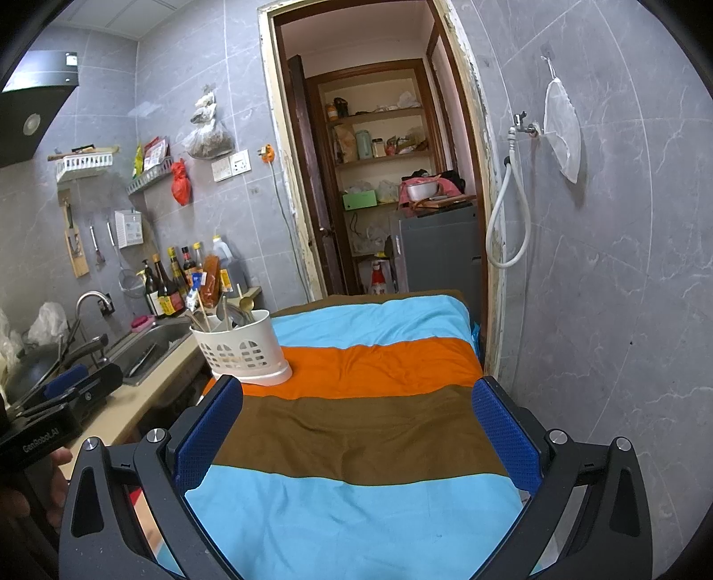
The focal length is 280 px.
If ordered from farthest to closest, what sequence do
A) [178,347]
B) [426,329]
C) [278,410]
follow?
[178,347]
[426,329]
[278,410]

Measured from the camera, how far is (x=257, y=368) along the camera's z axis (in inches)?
18.33

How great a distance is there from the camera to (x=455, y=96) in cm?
127.9

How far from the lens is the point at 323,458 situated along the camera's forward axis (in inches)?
11.78

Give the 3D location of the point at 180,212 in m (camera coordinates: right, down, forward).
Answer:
(-0.762, -0.375, 0.988)

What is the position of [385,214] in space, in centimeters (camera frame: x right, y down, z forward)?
(25.7, -67.2, 214.1)

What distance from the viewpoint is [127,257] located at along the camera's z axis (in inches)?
34.48

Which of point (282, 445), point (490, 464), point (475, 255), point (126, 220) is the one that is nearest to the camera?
point (490, 464)

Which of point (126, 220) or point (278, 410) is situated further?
point (126, 220)

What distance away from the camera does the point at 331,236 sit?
1696 mm

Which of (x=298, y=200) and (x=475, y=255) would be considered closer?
(x=298, y=200)

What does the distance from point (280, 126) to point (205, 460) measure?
1.045 metres

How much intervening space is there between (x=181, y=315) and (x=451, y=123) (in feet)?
6.623

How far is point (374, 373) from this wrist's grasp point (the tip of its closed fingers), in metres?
0.351

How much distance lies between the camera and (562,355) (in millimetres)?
670

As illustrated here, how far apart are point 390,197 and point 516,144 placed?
4.615 ft

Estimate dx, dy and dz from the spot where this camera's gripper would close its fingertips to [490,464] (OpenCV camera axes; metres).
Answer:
(0.155, 0.153, 0.111)

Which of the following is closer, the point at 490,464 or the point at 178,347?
the point at 490,464

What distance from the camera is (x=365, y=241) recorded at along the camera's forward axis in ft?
7.315

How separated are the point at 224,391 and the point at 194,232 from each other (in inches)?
45.97

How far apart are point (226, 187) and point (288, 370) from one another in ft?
2.670

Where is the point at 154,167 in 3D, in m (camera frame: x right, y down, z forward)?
(-0.810, -0.528, 0.801)

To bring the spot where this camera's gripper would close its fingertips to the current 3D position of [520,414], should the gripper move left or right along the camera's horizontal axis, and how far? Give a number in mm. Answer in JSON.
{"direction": "right", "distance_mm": 56}

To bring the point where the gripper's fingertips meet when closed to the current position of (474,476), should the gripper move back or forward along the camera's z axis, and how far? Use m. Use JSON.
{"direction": "forward", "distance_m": 0.103}

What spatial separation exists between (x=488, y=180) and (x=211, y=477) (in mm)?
1105

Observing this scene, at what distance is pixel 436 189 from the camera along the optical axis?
1.472 metres

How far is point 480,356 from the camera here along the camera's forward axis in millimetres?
1244
